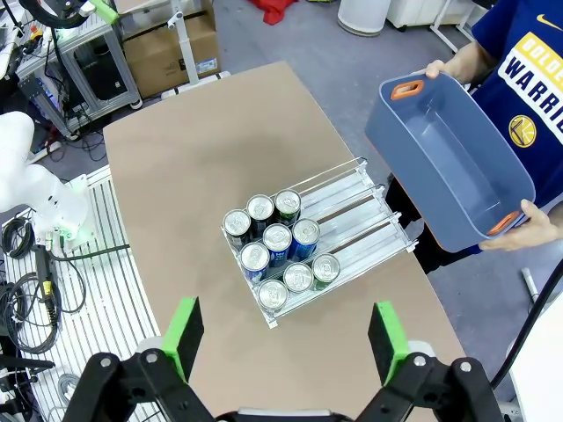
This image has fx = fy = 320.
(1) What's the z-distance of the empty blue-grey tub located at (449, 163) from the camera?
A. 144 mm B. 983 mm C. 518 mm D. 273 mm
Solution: C.
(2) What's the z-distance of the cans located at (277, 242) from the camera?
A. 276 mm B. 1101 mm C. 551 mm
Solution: C.
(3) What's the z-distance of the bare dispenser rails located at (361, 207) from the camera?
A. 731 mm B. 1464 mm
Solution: A.
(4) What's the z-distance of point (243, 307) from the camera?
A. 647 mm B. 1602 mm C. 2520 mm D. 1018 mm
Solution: A.
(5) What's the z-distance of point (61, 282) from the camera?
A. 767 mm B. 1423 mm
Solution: A.
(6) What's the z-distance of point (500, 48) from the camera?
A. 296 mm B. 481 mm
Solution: B.
